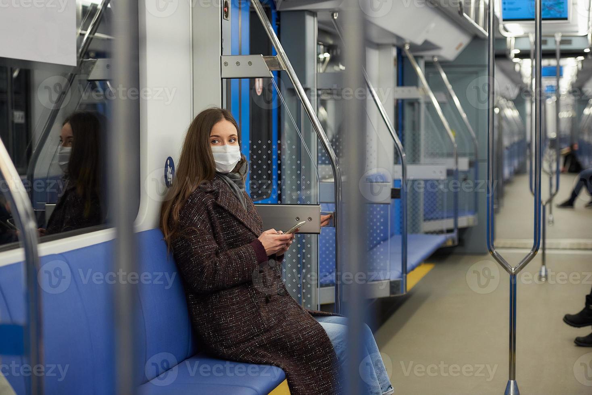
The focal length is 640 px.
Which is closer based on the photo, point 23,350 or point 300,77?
point 23,350

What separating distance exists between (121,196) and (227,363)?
155 cm

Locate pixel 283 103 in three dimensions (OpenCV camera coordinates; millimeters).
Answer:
(-68, -499, 3426)

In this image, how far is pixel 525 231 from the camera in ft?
27.9

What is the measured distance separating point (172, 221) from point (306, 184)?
82 centimetres

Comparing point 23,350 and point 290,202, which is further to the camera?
point 290,202

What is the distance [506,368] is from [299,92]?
6.50 ft

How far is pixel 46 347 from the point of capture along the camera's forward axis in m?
1.73

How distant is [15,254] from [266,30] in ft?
5.29

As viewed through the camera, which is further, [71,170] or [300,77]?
[300,77]

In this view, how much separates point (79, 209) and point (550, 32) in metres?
5.15

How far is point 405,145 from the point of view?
675 centimetres

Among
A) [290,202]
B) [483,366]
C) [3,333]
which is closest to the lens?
[3,333]

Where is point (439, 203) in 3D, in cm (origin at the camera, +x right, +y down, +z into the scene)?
(149, 6, 670)

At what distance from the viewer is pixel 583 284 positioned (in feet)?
18.6

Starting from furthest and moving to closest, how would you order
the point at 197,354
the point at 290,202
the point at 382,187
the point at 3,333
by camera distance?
the point at 382,187, the point at 290,202, the point at 197,354, the point at 3,333

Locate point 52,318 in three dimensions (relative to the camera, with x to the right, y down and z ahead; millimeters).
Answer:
(-679, 337, 1795)

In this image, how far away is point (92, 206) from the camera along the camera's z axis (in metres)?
2.28

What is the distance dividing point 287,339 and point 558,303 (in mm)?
3360

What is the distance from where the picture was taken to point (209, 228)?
2.43 m

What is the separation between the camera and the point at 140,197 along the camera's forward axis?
8.31ft

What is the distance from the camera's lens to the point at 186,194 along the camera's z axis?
246 cm

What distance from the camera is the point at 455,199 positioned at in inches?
241
